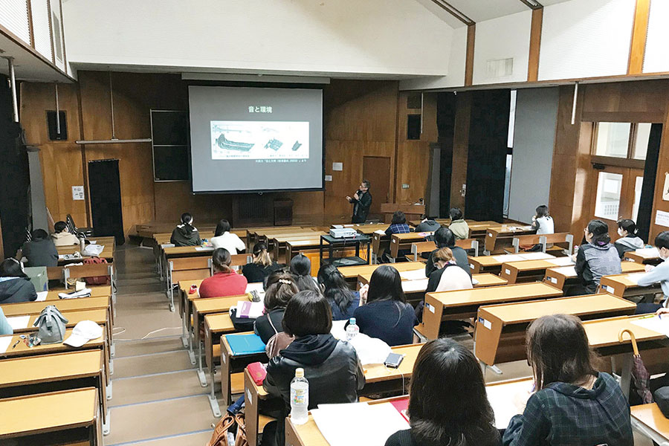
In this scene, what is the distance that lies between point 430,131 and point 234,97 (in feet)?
14.8

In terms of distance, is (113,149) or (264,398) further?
(113,149)

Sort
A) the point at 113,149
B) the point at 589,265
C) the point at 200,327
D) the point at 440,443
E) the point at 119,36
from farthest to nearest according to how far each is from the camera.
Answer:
the point at 113,149 → the point at 119,36 → the point at 589,265 → the point at 200,327 → the point at 440,443

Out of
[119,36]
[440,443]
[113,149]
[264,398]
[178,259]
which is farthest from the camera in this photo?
[113,149]

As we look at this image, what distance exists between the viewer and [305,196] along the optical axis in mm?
12008

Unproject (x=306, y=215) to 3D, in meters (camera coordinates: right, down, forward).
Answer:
(-0.66, -0.19, 12.12)

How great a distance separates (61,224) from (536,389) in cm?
734

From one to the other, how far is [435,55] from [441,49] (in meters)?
0.18

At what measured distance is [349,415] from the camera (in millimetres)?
2391

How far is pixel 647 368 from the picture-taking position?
11.7 ft

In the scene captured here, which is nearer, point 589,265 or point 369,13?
point 589,265

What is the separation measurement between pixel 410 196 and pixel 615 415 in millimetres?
10097

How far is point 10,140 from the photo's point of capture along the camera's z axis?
7594 mm

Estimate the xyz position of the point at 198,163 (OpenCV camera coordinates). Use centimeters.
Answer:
(-268, -117, 1004)

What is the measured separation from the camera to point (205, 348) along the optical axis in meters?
4.23

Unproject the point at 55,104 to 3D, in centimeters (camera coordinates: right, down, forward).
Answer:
(-520, -221, 947)

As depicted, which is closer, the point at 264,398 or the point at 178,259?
the point at 264,398

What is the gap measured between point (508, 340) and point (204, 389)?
259 cm

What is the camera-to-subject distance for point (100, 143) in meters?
9.90

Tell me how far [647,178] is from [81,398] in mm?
7600

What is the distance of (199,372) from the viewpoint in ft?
15.2

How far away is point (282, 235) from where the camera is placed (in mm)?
8727

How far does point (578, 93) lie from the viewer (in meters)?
8.44
